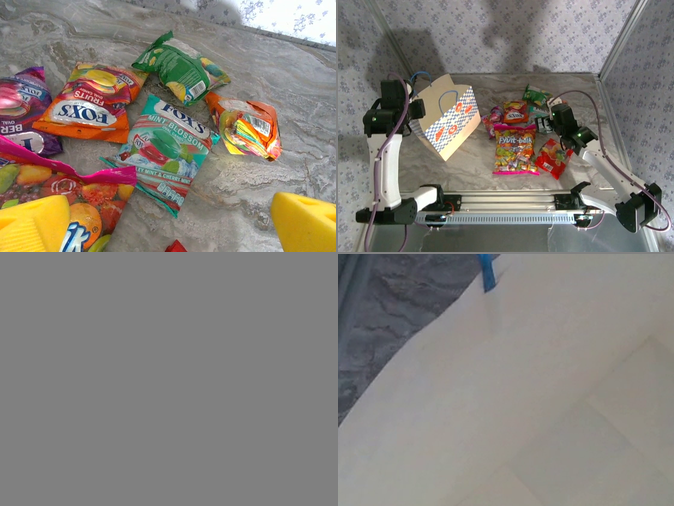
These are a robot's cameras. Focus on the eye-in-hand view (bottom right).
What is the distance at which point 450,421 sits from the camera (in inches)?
10.08

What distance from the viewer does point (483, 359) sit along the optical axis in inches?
9.22

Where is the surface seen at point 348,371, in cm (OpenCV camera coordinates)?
(-16.2, -0.9, 46.7)

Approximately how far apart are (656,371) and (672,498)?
0.116 metres

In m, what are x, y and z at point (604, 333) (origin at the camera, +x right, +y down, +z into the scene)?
(0.070, -0.033, 0.354)

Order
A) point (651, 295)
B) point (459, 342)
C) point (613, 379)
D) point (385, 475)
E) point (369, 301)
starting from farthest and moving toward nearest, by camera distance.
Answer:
1. point (369, 301)
2. point (613, 379)
3. point (651, 295)
4. point (385, 475)
5. point (459, 342)

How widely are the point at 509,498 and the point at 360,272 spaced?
0.299 m

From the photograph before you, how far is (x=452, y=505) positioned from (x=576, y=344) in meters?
0.185

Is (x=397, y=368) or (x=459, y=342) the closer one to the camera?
(x=397, y=368)

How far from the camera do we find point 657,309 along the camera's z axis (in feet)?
1.326

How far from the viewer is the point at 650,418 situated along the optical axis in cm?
44.4

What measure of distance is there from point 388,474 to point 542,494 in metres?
0.217

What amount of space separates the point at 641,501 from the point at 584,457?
59 mm

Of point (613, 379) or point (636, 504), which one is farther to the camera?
point (613, 379)

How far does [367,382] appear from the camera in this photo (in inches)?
18.24

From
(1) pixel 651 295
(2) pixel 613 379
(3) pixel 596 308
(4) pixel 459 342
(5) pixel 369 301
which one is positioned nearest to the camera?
(4) pixel 459 342

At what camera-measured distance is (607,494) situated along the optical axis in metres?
0.422

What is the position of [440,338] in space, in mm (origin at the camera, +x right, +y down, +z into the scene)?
(-27, -17, 191)

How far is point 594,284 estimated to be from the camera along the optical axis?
0.881ft

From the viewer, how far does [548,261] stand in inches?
8.35

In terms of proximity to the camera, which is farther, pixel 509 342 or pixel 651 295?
pixel 651 295

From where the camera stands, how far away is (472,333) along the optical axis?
0.681 feet

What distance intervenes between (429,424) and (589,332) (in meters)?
0.141
